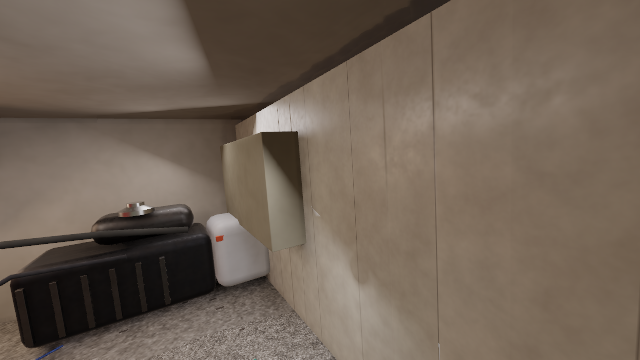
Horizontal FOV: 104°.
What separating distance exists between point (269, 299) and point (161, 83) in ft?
8.454

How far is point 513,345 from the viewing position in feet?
3.122

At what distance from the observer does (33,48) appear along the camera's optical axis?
1.363 m

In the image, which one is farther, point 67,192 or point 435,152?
point 67,192

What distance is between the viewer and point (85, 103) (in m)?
2.565

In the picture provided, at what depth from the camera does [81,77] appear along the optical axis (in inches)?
72.37

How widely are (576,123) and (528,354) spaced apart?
81.0 centimetres

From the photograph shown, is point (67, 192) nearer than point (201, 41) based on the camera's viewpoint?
No

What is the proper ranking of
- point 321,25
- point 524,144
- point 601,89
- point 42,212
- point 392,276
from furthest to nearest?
point 42,212, point 392,276, point 321,25, point 524,144, point 601,89

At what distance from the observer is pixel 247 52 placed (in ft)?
5.269

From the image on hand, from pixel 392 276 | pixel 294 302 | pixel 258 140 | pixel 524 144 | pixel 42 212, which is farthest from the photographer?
pixel 42 212

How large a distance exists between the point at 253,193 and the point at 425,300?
1.791 metres

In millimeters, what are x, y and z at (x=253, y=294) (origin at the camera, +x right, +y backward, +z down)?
(-853, -3257, 1468)

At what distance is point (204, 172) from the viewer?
4066mm

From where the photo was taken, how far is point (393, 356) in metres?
1.530

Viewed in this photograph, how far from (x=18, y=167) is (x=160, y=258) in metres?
2.092

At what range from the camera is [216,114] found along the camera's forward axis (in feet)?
12.076

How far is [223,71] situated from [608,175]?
2.112 meters

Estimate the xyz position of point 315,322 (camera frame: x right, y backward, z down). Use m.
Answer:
(-0.043, -2.423, 1.360)

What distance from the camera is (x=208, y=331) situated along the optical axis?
260.9 cm

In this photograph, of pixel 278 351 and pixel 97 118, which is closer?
pixel 278 351

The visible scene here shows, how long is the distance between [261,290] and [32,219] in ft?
9.596

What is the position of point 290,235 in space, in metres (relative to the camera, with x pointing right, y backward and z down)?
(-0.268, -2.308, 0.504)
